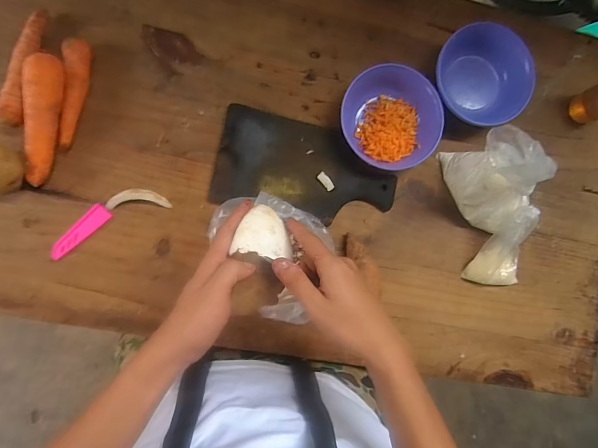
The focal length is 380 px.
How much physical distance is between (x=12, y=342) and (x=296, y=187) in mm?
1405

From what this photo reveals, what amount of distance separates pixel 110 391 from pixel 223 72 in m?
0.437

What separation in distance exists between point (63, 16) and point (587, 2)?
5.894 ft

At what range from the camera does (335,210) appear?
1.828ft

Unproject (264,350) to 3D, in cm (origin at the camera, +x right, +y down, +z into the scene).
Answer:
(-5.0, 18.6, 56.0)

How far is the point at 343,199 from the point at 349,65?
0.692 feet

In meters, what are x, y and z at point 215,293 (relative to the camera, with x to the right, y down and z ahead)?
(-0.073, 0.061, 0.340)

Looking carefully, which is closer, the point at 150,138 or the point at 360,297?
the point at 360,297

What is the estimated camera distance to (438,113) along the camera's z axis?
538 millimetres

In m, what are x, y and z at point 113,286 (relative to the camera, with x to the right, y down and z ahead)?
(-0.254, 0.087, 0.544)

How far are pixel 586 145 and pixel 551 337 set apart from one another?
13.80 inches

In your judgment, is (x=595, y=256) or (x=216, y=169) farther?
(x=595, y=256)

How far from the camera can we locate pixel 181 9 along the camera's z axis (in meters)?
0.564

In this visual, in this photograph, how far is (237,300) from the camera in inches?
15.23

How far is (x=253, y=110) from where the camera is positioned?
55.1cm

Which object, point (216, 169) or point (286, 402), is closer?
point (286, 402)

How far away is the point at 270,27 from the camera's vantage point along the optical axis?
576mm

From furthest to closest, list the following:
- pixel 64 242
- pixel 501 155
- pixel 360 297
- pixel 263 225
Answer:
pixel 64 242
pixel 501 155
pixel 263 225
pixel 360 297

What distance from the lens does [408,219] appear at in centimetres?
58.4

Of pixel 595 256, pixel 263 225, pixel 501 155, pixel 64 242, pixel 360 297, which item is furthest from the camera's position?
pixel 595 256

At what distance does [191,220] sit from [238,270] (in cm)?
22.7

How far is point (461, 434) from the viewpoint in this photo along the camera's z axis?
4.975 feet

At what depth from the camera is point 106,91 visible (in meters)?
0.552
